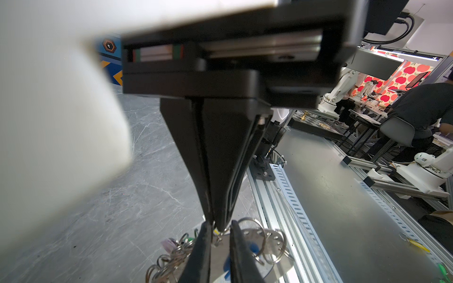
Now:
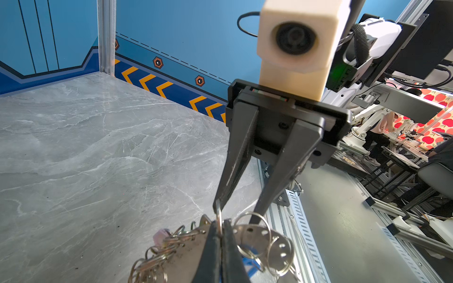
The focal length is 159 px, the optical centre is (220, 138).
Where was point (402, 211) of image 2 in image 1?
[374, 164]
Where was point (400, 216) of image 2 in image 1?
[372, 168]
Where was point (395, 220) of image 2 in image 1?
[369, 173]
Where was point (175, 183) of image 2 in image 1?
[147, 179]
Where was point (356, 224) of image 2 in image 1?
[337, 184]
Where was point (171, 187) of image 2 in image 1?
[142, 185]
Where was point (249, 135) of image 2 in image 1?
moved
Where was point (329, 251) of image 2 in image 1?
[318, 215]
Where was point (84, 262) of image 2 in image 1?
out of view
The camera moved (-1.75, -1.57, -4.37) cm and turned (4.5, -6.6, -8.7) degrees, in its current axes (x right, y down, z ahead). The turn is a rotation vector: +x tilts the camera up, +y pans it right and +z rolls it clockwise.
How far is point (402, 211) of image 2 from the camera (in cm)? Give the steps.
Same point in image 1: (374, 164)
Lens distortion: small
Corrected for the turn = (374, 164) rotated by (-4.5, 6.6, 8.7) degrees = (411, 210)
Parallax in x = 411 - 402 = 9 px, too small to triangulate
Estimated depth ≈ 67.8 cm
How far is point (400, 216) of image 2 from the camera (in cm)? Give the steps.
Same point in image 1: (372, 168)
Lens distortion: small, but non-square pixels can throw off triangulation
Estimated depth ≈ 65.1 cm
